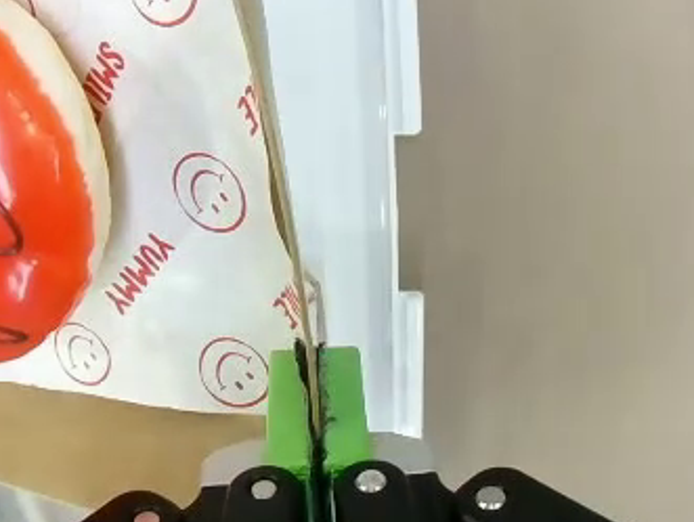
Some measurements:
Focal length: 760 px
[request] Camera-to-point at x=512, y=284 range, in millimeters? Digits only.
[reply] 484
[request] Camera-to-point at x=185, y=164 range, in millimeters? Digits only.
[reply] 149
[request] Camera-to-point at x=562, y=407 range, in millimeters? Digits only.
[reply] 521
[request] Camera-to-point at x=569, y=164 range, in millimeters? Digits only.
[reply] 451
[request] Camera-to-point at x=426, y=275 range, in millimeters? Digits only.
[reply] 483
[request] Camera-to-point at x=321, y=388 range, in millimeters? Digits only.
[reply] 139
[request] Give an estimate of the distance between the point at x=426, y=275 and the point at x=185, y=164. (Unit: millimeters) Digits only.
[reply] 345
[request] Estimate the distance from the camera to the point at x=432, y=361. (Unit: millimeters) Digits only.
[reply] 508
